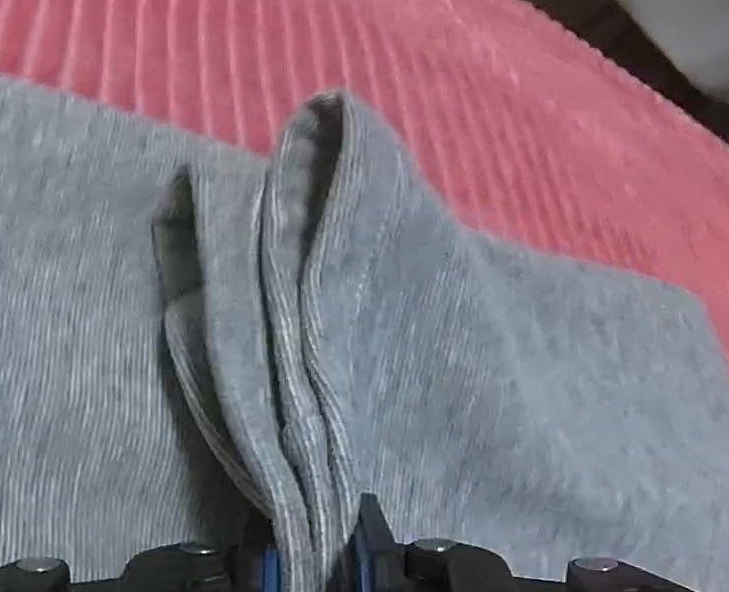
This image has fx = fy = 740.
Depth estimate for the spot at pixel (610,145), please. I need it in inches. Just the number.
Answer: 17.0
Depth estimate for the spot at pixel (703,270), please. I need it in inches. Just the number.
Answer: 16.3
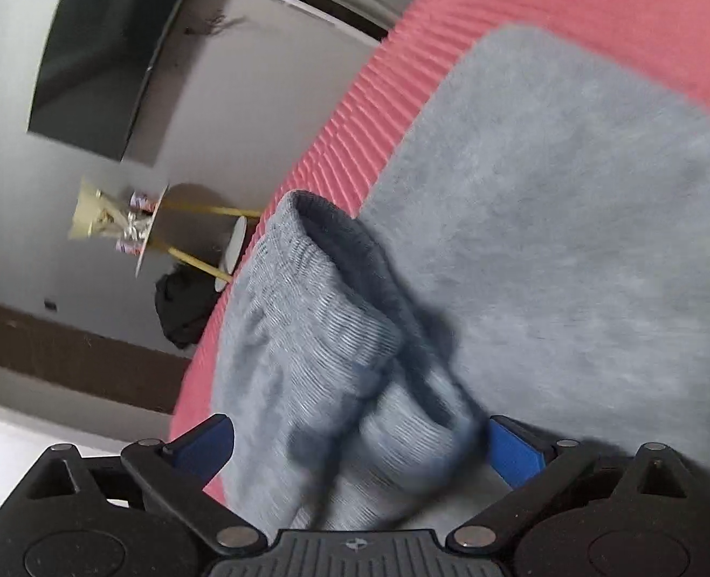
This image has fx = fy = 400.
Depth estimate for the spot at pixel (287,25), please. I need it in inches. Just the number.
Answer: 56.4
Depth estimate for the spot at pixel (79,205), please. I need it in inches. Just the number.
Answer: 61.7
